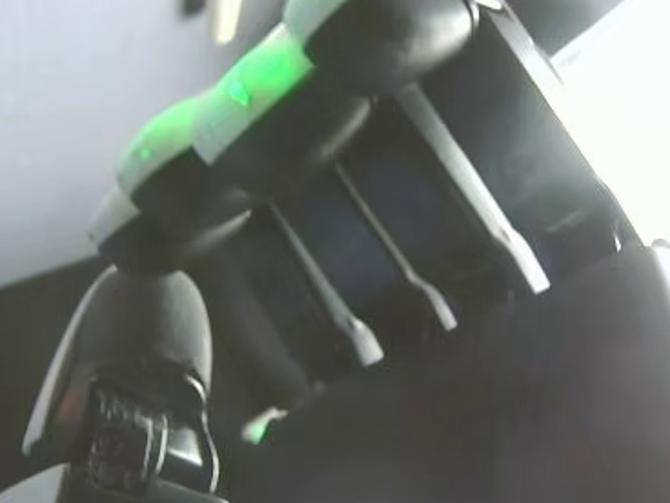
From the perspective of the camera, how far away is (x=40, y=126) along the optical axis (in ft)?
1.332

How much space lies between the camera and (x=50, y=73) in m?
0.351

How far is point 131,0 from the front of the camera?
321mm

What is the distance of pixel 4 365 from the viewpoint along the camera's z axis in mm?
722

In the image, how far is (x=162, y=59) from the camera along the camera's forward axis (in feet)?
1.298

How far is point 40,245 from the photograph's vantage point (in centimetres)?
63.8

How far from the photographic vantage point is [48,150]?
0.444 m

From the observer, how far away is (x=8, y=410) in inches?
28.10

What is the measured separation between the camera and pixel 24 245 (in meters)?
0.615
